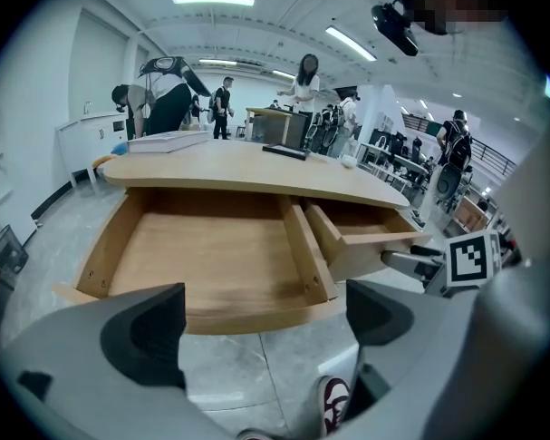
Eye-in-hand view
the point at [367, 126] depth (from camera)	298.9 centimeters
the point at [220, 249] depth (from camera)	23.1 centimeters
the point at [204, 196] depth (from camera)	32.3 centimeters
